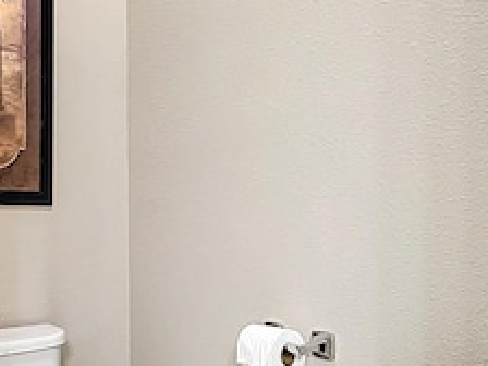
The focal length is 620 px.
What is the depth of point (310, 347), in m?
1.32
